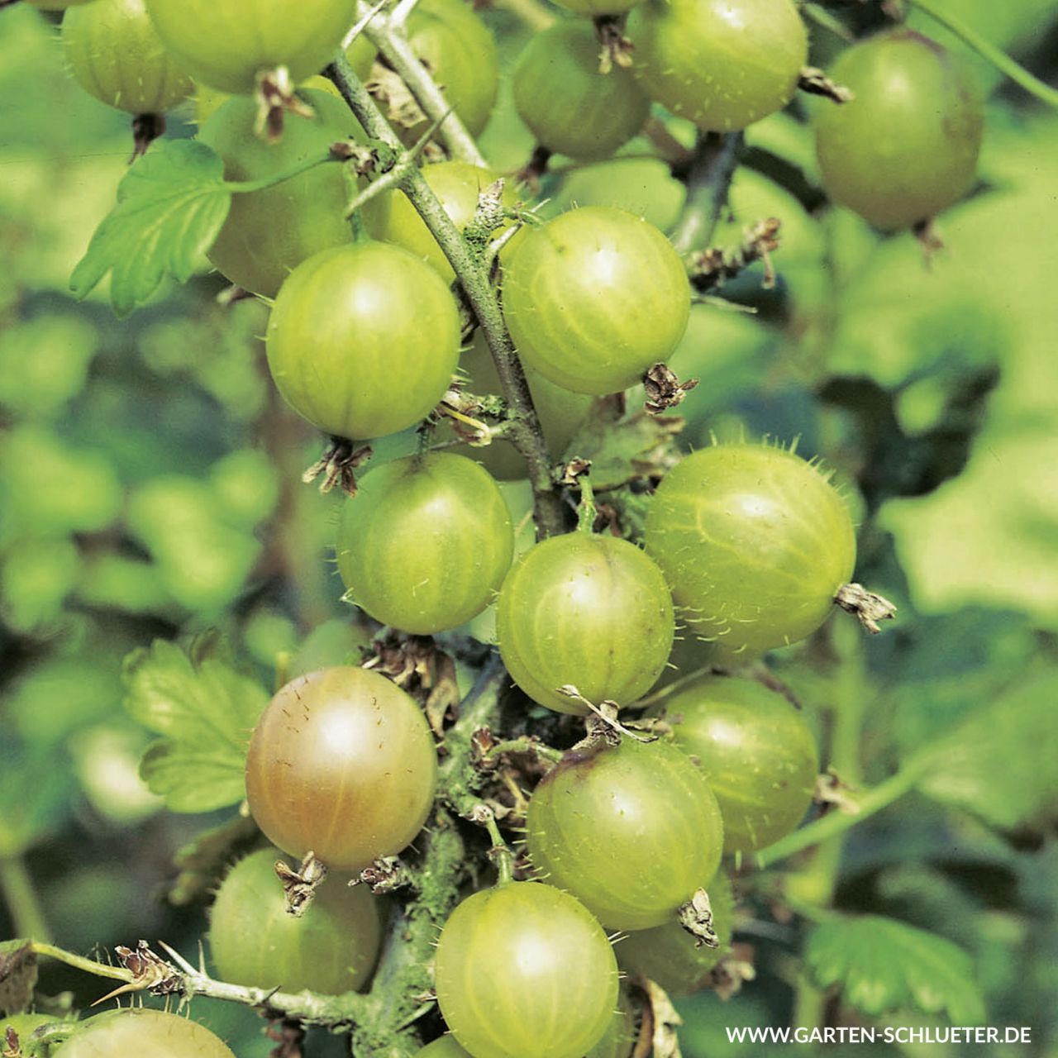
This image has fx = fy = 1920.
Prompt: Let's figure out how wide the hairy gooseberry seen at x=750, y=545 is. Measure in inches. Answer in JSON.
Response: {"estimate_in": 0.8}

